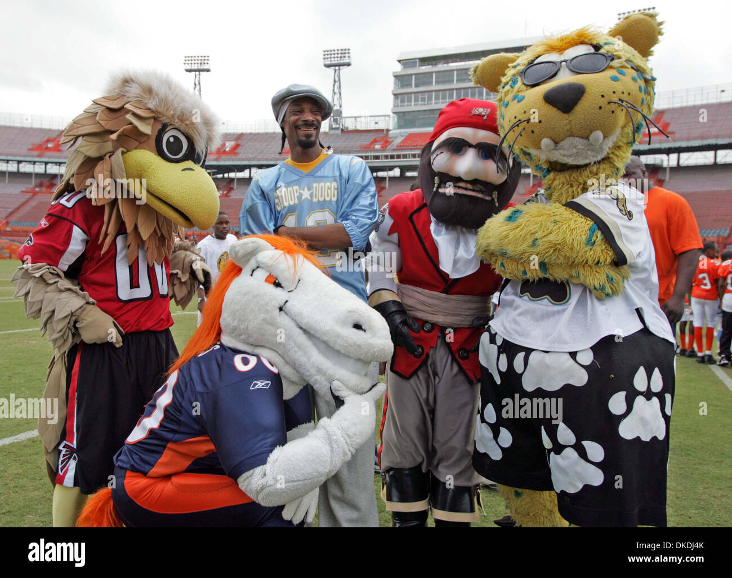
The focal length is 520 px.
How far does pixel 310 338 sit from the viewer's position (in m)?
1.48

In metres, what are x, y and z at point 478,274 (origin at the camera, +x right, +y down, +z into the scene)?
(0.45, -0.06, 2.07)

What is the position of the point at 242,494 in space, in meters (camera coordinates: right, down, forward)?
(-0.34, 0.57, 1.43)

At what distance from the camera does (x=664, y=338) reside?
5.60 feet

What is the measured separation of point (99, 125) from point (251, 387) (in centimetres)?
122

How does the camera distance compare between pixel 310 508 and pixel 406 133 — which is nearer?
pixel 310 508

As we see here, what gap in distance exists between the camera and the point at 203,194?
193 cm

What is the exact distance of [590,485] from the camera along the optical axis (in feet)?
5.32

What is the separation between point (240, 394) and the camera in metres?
1.36

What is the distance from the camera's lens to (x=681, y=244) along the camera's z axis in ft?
11.4

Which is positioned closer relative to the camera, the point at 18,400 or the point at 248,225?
the point at 248,225

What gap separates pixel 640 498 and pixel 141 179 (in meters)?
2.01

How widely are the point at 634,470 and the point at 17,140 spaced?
148 ft

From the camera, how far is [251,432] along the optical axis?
1.32 meters

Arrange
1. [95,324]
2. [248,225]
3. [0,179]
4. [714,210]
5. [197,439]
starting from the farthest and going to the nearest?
[0,179], [714,210], [248,225], [95,324], [197,439]

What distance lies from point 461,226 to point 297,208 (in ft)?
2.37

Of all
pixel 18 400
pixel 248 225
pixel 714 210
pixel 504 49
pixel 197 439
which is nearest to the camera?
pixel 197 439

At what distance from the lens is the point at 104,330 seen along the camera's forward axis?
6.05ft

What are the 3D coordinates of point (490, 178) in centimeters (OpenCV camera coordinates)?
(49, -43, 203)

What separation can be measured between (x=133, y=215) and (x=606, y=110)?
172 cm

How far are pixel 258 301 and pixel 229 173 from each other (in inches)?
1533

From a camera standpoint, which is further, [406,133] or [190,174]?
[406,133]

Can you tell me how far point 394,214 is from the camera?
2207mm
